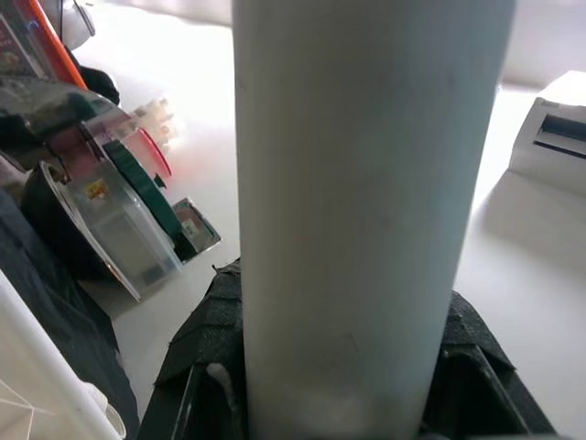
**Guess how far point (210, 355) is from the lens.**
Roughly 61 millimetres.

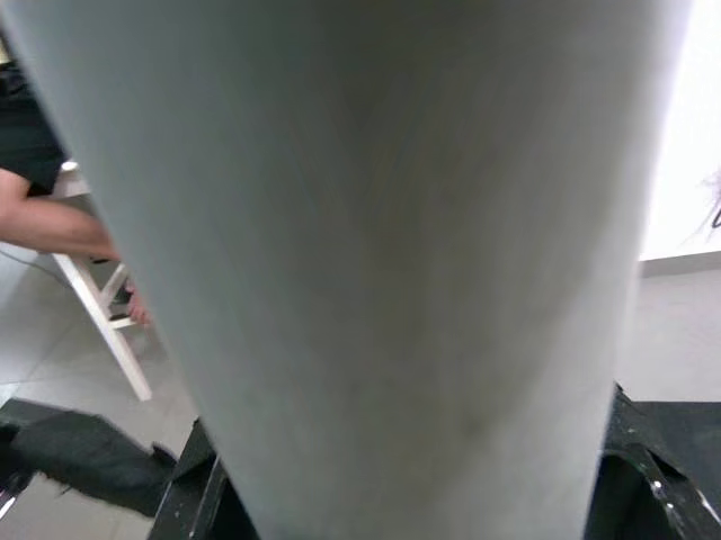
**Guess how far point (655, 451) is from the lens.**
Roughly 62 millimetres.

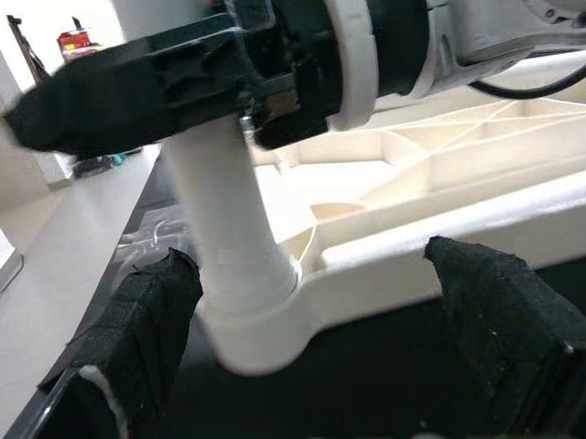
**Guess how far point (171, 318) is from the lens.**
Roughly 83 millimetres.

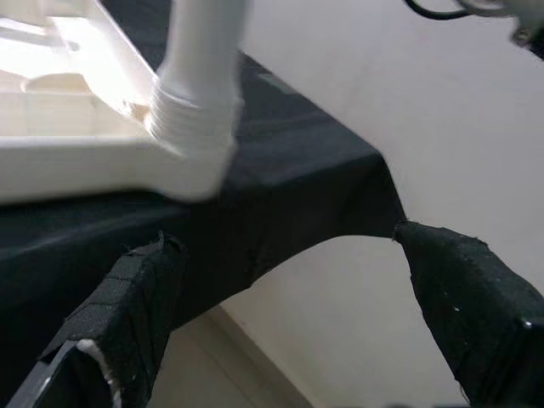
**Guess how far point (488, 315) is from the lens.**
Roughly 68 millimetres.

